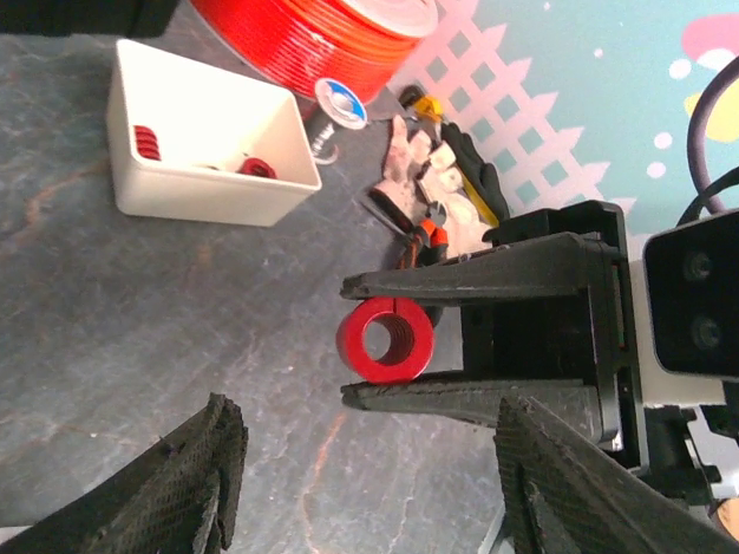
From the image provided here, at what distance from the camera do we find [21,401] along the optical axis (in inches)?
10.16

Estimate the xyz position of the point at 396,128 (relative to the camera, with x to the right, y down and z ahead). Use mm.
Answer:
(38, -199, 633)

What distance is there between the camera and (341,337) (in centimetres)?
15.4

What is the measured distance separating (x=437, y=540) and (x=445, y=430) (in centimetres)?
9.4

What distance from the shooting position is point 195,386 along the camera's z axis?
0.318 metres

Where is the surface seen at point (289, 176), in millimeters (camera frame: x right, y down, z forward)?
(-67, -86, 410)

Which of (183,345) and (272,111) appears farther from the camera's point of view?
(272,111)

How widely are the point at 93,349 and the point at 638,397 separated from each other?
29.7cm

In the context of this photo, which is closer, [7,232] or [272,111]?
[7,232]

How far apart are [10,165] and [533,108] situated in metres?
0.610

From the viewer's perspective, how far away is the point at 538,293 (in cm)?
15.4

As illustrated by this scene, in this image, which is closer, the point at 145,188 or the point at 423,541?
the point at 145,188

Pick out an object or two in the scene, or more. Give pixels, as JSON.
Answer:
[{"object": "red ring", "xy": [385, 339]}]

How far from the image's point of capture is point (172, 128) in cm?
40.0

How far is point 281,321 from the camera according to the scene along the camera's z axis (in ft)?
1.264

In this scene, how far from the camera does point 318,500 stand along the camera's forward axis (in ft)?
1.078

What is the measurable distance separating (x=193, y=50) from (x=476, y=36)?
16.05 inches

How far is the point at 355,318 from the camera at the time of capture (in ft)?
0.493
